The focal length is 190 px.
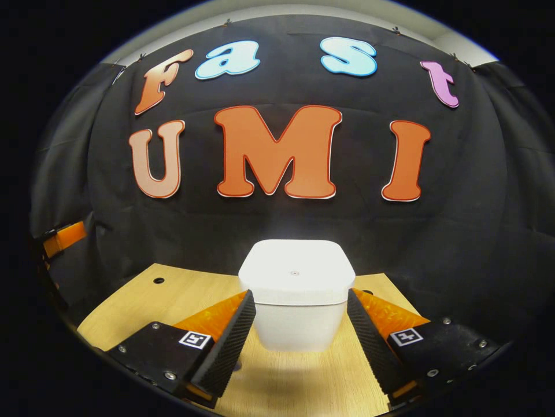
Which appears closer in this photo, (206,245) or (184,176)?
(184,176)

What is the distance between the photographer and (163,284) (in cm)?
57.8

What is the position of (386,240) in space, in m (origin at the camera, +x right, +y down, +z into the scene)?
(0.377, 0.126, 0.557)

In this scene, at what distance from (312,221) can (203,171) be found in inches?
14.46

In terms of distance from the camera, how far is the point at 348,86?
38.9 cm

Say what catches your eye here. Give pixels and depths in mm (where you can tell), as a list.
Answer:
- white desktop garbage bin (296, 292): 232 mm
- wooden desktop (145, 301)

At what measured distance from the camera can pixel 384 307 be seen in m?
0.093

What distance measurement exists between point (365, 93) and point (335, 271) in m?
0.526

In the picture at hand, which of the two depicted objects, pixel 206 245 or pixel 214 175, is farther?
pixel 206 245

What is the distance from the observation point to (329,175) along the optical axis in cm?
48.3

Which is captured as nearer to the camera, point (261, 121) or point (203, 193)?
point (261, 121)

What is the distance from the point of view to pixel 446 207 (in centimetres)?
46.9

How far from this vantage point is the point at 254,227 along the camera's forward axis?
57.0 cm

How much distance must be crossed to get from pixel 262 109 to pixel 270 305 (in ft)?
1.641

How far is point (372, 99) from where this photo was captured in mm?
393

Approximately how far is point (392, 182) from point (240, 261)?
1.933ft

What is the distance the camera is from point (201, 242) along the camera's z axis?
62.6 centimetres

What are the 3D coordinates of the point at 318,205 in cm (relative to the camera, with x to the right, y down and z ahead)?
(11.8, -1.1, 52.3)
